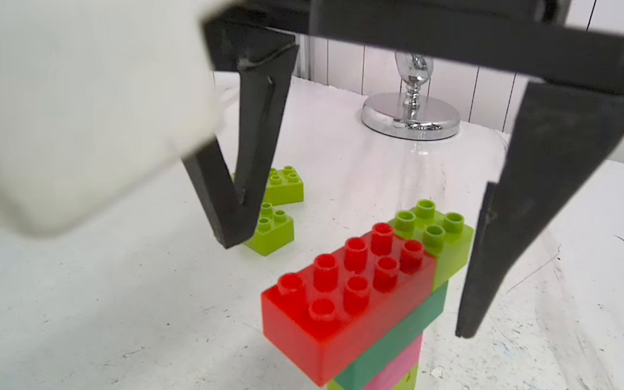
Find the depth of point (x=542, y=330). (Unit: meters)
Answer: 0.242
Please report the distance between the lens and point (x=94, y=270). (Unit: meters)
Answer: 0.297
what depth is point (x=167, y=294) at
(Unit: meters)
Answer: 0.276
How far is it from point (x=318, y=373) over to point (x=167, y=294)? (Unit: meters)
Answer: 0.173
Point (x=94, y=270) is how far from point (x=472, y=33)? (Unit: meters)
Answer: 0.290
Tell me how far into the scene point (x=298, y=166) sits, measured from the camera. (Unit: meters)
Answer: 0.438
